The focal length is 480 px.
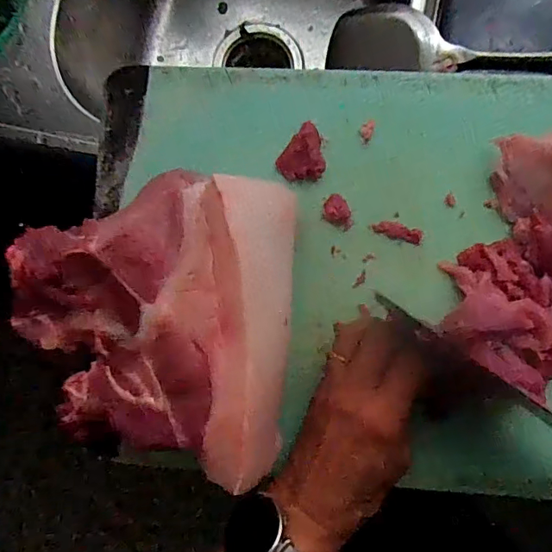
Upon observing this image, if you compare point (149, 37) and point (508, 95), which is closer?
point (508, 95)

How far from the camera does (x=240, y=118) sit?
370mm

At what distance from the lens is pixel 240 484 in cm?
25.2

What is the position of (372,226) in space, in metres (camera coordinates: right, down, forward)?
(0.070, -0.036, 0.354)

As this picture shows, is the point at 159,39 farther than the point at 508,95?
Yes

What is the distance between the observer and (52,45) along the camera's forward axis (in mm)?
424

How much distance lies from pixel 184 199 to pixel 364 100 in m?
0.161

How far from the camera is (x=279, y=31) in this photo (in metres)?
0.586

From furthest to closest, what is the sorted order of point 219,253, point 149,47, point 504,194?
point 149,47
point 504,194
point 219,253

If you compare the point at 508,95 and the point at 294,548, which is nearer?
the point at 294,548

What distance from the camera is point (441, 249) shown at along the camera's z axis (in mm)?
352

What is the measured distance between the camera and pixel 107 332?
0.955 feet

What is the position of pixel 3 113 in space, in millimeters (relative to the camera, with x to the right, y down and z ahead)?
(-237, -142, 421)

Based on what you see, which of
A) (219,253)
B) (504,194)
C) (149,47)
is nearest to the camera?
(219,253)

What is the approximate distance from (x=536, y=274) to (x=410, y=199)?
100mm

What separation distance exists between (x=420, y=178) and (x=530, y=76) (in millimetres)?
109

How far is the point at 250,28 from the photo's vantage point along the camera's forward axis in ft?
1.918

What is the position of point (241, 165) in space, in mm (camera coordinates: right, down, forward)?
(-27, -87, 378)

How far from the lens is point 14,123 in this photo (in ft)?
1.369

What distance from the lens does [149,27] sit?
1.918ft

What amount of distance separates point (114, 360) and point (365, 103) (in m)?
0.249

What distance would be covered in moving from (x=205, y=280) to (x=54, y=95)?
0.267 m

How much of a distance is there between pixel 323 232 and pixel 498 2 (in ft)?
0.746
